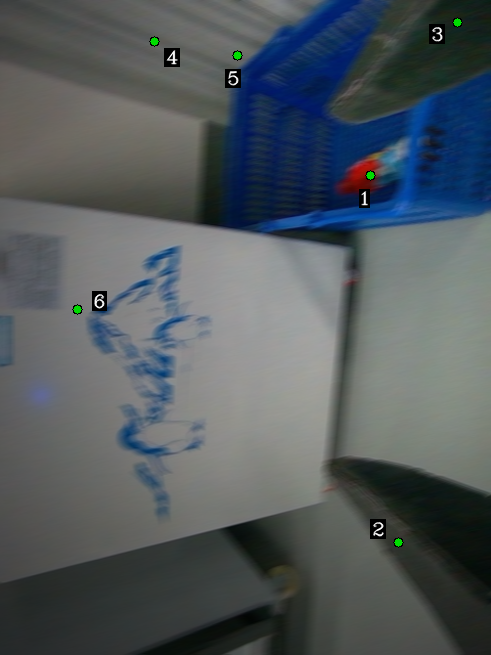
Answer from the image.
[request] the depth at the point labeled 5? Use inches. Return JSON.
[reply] {"result_in": 32.1}
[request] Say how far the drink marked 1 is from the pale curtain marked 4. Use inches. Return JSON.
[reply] {"result_in": 19.1}
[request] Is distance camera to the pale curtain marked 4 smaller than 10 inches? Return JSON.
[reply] {"result": false}
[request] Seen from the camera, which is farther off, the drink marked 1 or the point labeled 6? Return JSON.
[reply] {"result": "drink marked 1"}
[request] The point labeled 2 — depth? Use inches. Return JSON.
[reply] {"result_in": 2.9}
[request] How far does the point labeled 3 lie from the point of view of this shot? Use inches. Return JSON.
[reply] {"result_in": 2.8}
